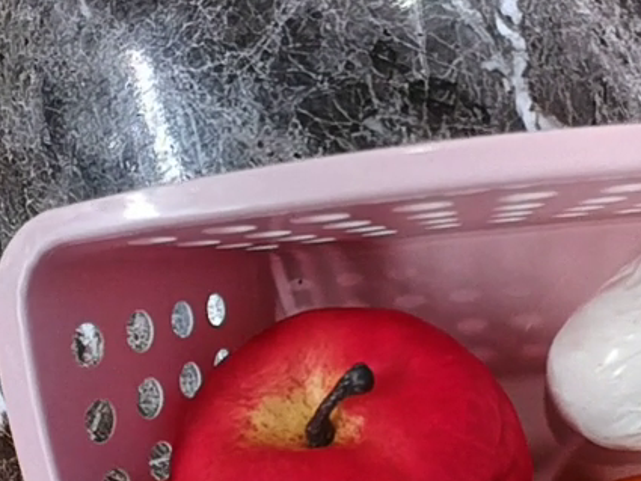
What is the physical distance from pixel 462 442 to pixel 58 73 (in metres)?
0.189

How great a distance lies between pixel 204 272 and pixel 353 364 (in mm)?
48

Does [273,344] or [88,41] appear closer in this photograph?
[273,344]

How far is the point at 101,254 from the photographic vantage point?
8.7 centimetres

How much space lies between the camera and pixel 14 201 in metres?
0.186

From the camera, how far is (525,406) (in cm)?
12.9

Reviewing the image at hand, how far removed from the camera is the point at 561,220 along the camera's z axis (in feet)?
0.397

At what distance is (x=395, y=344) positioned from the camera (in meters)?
0.096

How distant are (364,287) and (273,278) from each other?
0.088 feet

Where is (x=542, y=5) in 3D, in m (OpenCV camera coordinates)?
(0.063, -0.069, 0.129)

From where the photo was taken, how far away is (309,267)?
14.6cm

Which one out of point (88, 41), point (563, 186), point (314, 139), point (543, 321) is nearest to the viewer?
point (563, 186)

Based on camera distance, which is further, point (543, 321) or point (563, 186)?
point (543, 321)

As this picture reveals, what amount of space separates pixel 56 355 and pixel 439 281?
96 millimetres

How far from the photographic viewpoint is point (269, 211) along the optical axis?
0.214 feet

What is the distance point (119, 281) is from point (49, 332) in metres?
0.020

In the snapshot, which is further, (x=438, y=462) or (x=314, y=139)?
(x=314, y=139)

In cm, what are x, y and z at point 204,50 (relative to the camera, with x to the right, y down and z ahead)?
(-3.8, -6.2, 16.0)

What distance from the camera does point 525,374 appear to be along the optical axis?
129mm

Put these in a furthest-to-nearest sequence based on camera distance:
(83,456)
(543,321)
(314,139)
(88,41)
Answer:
1. (88,41)
2. (314,139)
3. (543,321)
4. (83,456)

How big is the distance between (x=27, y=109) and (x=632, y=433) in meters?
0.226

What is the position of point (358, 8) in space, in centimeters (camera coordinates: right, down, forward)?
(1.1, -7.0, 14.5)

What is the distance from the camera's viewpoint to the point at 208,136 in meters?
0.159
